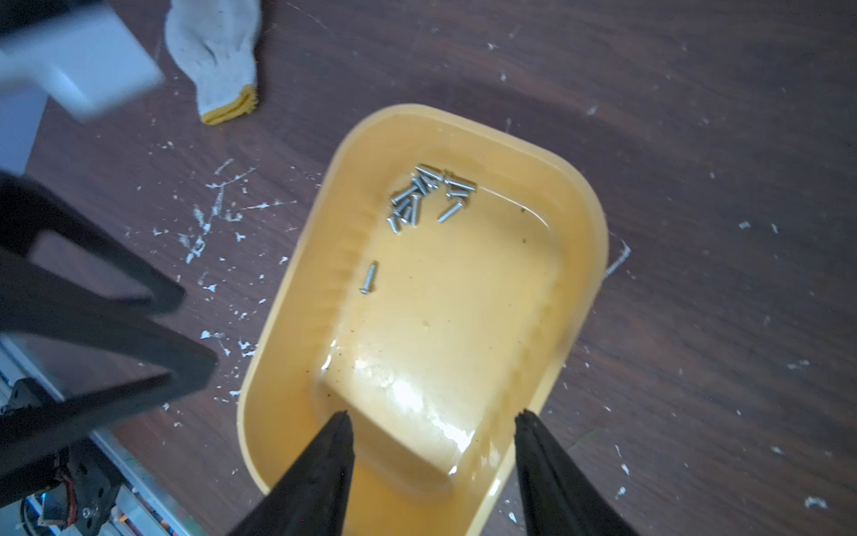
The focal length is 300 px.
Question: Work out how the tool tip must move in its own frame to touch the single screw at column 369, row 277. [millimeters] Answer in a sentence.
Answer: In the end effector's own frame, reaching the single screw at column 369, row 277 takes a move of 49 mm to the left, 32 mm down and 153 mm forward.

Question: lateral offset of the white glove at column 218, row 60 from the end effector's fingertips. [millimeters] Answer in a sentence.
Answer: Centering the tool tip on the white glove at column 218, row 60 calls for a sideways translation of 205 mm to the left.

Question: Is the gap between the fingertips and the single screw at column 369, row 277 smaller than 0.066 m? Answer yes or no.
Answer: No

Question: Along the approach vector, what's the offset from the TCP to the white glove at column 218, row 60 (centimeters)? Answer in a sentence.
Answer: The approach-axis offset between the TCP and the white glove at column 218, row 60 is 27.5 cm.

